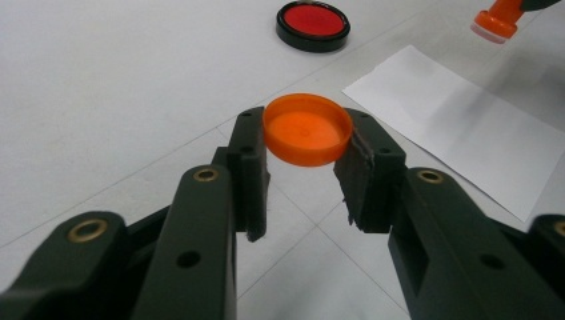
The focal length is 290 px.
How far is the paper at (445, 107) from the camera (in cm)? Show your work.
Actual size ≈ 15.0 cm
Edges: (383, 63), (547, 179)
Size in the image = sqrt((547 - 383)^2 + (179 - 63)^2) = 201 px
Depth = focal length * actual size / size in the image = 290 * 15.0 / 201 = 21.6 cm
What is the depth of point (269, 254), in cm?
14.9
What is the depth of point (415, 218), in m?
0.071
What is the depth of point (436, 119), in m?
0.223
